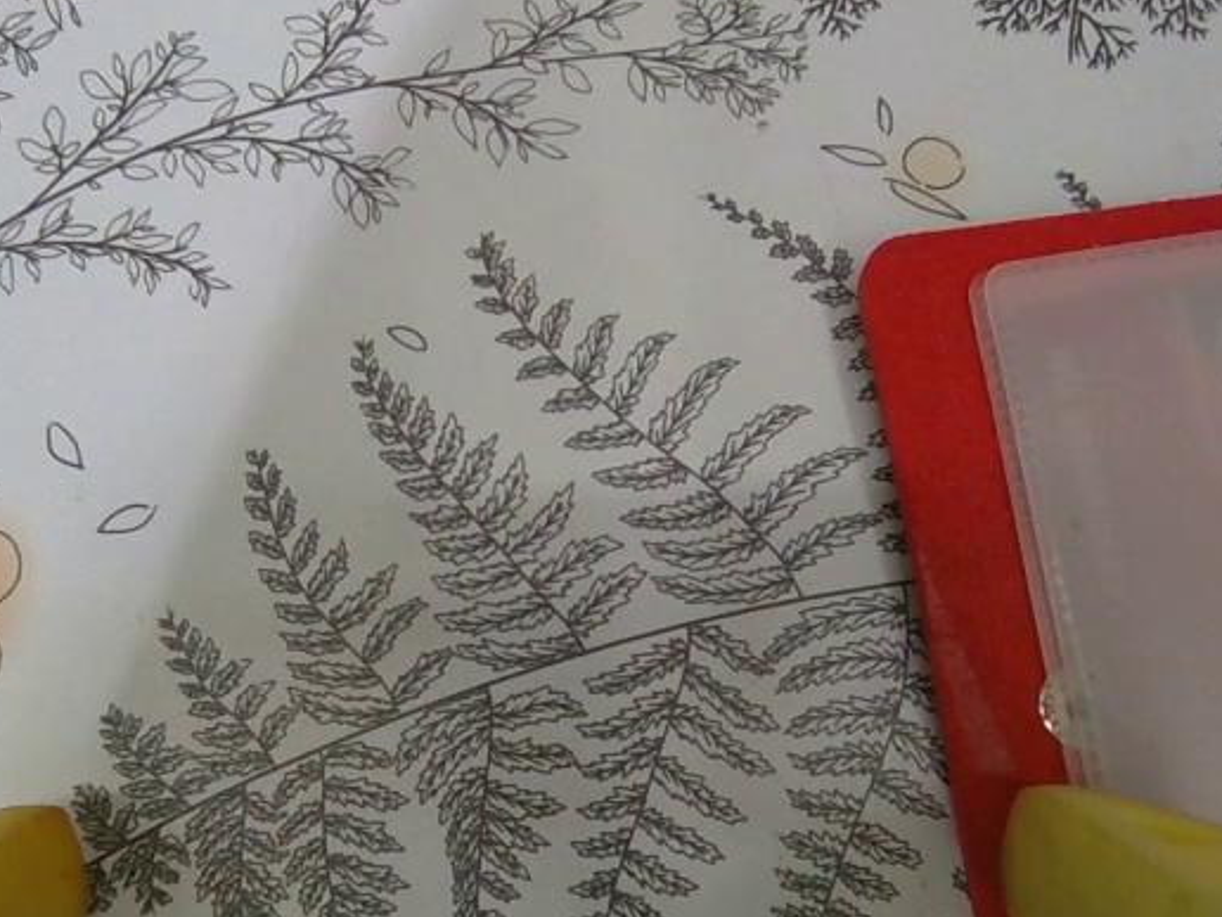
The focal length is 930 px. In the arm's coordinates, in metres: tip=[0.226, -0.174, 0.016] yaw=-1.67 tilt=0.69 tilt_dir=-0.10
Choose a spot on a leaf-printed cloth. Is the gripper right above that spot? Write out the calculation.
Leaf-printed cloth: at (467, 527)
Where the gripper would land: (539, 838)
Gap right in the image ≈ -0.007 m
Gap up in the image ≈ 0.034 m
Image right, in the arm's axes = (cos(yaw), sin(yaw)) = (cos(-1.67), sin(-1.67)) = (-0.099, -0.995)
Image up, in the arm's axes = (-sin(yaw), cos(yaw)) = (0.995, -0.099)
Move = gap right · image right + gap up · image up = -0.007 · (-0.099, -0.995) + 0.034 · (0.995, -0.099) = (0.035, 0.004) m
Goal = tip + move = (0.226, -0.174) + (0.035, 0.004) = (0.261, -0.170) m
Length of the move = √(0.035² + 0.004²) = 0.035 m
Lined up (within 0.02 m)? 0.035 ≥ 0.02, so no
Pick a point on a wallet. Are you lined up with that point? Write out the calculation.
Wallet: at (927, 527)
Where the gripper would land: (539, 838)
Gap right in the image ≈ 0.042 m
Gap up in the image ≈ 0.032 m
Image right, in the arm's axes = (cos(yaw), sin(yaw)) = (cos(-1.67), sin(-1.67)) = (-0.099, -0.995)
Image up, in the arm's axes = (-sin(yaw), cos(yaw)) = (0.995, -0.099)
Move = gap right · image right + gap up · image up = 0.042 · (-0.099, -0.995) + 0.032 · (0.995, -0.099) = (0.028, -0.045) m
Goal = tip + move = (0.226, -0.174) + (0.028, -0.045) = (0.254, -0.219) m
Length of the move = √(0.028² + (-0.045)²) = 0.053 m
Lined up (within 0.02 m)? 0.053 ≥ 0.02, so no
